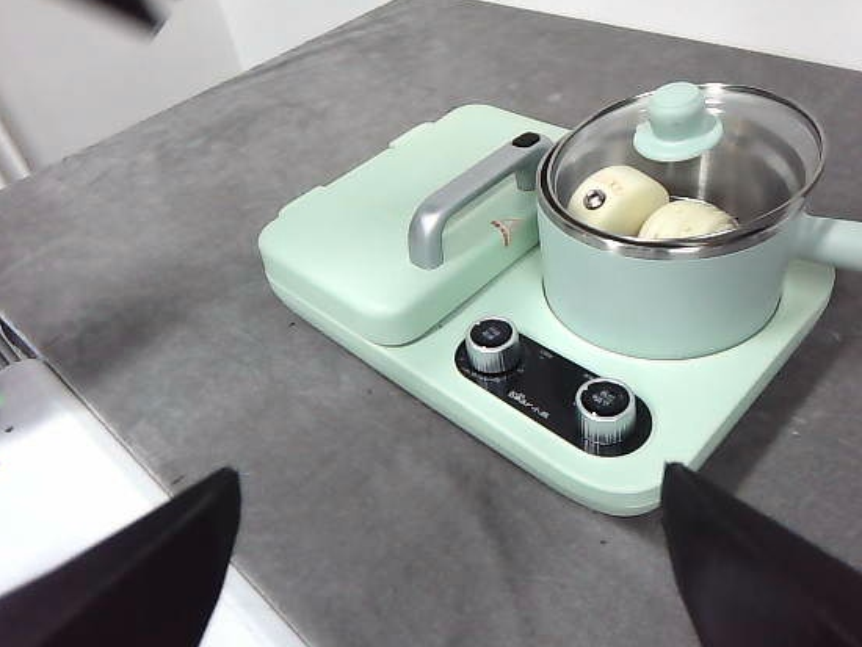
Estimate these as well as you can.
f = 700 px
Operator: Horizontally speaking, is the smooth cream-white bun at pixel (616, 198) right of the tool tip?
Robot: Yep.
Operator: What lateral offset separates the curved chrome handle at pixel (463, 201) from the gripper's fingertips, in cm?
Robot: 0.9 to the right
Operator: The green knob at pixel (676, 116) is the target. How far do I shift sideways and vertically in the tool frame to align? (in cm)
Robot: 12.2 to the right, then 3.5 up
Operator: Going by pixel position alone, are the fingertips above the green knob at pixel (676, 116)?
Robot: Nope.
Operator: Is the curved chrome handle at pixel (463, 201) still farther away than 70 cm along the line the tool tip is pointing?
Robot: Nope.
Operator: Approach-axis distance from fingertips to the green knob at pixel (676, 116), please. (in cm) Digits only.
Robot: 29.3
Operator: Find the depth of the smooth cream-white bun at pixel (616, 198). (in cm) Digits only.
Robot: 44.3
